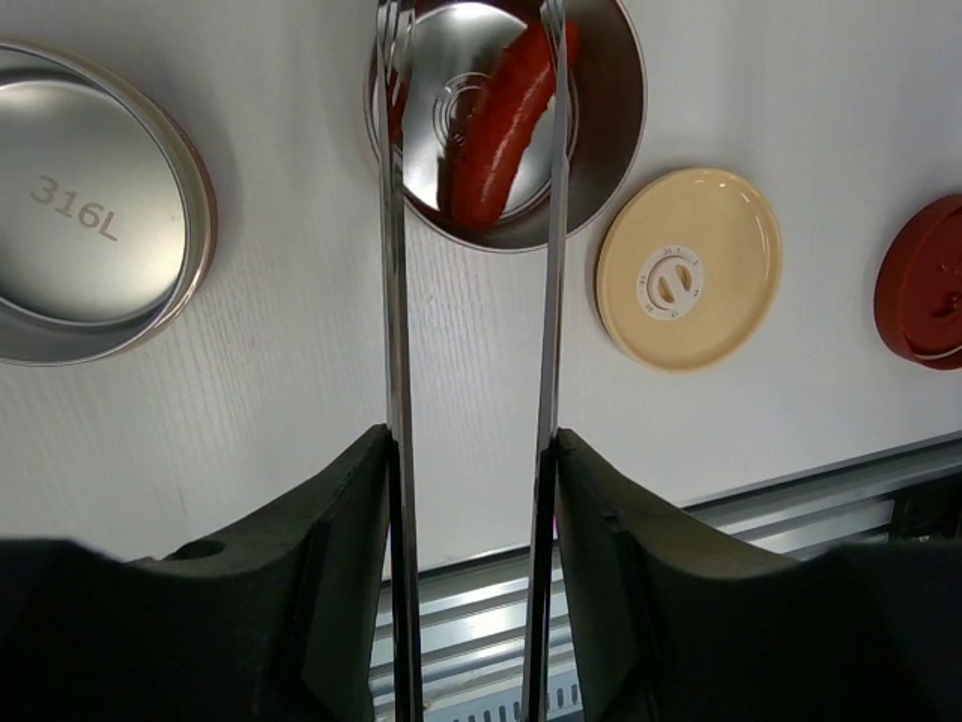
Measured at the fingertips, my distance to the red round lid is 374 mm.
